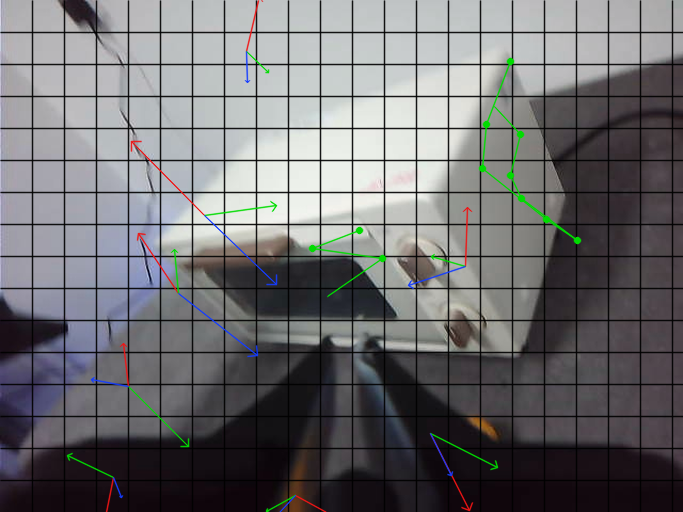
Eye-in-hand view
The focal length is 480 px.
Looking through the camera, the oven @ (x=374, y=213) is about 0.34 meters away.
